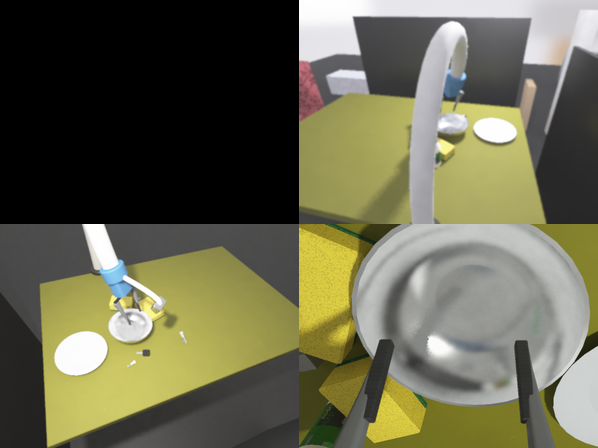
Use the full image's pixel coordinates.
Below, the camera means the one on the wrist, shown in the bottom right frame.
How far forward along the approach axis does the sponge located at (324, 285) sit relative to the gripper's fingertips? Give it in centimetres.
5.9 centimetres

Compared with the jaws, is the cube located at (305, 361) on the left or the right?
left

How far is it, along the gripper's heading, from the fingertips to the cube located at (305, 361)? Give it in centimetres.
4.3 centimetres

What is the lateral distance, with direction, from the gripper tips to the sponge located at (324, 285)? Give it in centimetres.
left 10.0 centimetres

